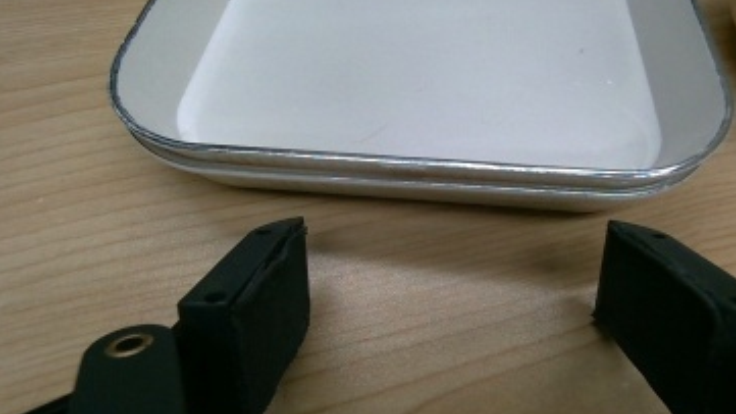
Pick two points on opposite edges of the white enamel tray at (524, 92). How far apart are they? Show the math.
Actual size: about 14.8 cm
Opposite edges: (111, 93), (726, 93)
Size in pixels = 726 - 111 = 615 px
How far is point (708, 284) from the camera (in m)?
0.063
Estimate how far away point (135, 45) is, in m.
0.115
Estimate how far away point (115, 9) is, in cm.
16.0
